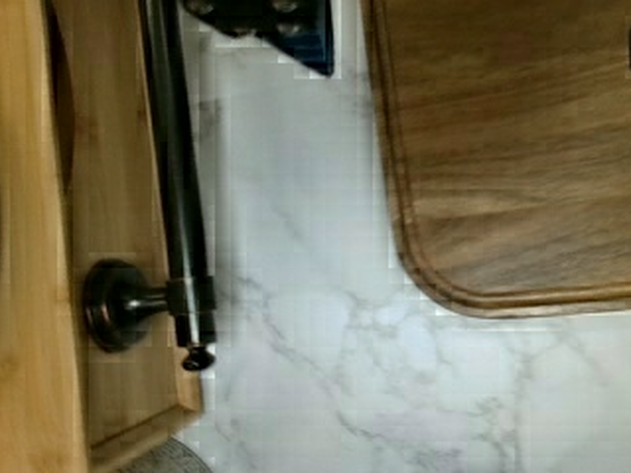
measured depth of pixel (454,330) (mm)	377
camera depth of pixel (34,401) (mm)	303
pixel (174,219) camera depth (mm)	332
closer to viewer pixel (190,436) vs pixel (493,215)	pixel (493,215)
distance from camera to pixel (486,405) (mm)	371
dist pixel (486,405) to pixel (190,436) (mm)	199
pixel (616,278) depth from viewpoint (mm)	341
